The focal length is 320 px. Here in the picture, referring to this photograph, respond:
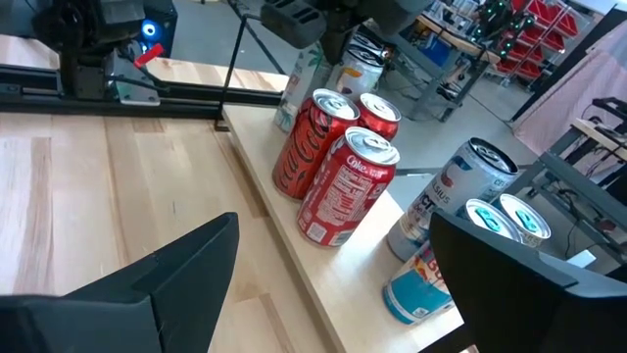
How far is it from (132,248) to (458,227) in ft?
1.031

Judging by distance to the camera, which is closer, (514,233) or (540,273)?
(540,273)

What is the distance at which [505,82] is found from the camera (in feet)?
18.518

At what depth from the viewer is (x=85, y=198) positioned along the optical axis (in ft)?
1.080

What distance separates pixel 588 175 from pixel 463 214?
3.230m

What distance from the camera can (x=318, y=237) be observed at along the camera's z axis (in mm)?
333

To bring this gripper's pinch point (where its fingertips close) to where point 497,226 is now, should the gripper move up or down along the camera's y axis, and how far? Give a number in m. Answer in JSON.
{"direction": "down", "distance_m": 0.025}

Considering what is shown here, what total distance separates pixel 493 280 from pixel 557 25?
6775 millimetres

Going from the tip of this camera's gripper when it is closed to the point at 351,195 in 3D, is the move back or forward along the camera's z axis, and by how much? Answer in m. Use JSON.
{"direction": "forward", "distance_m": 0.185}

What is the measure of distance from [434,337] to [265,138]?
318 mm

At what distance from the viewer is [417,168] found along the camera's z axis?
8.122 ft

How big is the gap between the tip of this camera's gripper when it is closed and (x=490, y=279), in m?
0.047

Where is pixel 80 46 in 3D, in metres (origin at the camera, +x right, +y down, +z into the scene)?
(-0.261, -0.144, 0.358)

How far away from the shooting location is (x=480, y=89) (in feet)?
16.397

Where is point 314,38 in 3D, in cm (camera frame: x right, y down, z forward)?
(0.4, -12.1, 28.6)

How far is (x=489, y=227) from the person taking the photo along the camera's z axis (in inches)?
9.88

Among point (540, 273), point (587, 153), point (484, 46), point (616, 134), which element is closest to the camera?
point (540, 273)

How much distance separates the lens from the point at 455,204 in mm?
319

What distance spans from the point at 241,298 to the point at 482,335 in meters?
0.274

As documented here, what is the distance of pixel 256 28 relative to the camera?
3.339 m

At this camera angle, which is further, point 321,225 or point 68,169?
point 68,169

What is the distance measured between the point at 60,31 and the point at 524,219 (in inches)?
20.10

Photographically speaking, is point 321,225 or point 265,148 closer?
point 321,225

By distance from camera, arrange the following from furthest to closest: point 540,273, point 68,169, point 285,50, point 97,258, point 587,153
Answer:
point 285,50, point 587,153, point 68,169, point 97,258, point 540,273

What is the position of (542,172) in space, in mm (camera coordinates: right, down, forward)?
(1848, -12, 2524)

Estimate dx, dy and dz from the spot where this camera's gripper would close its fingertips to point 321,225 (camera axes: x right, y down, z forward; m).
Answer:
(0.000, 0.033, 0.215)

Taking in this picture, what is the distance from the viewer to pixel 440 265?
0.328 feet
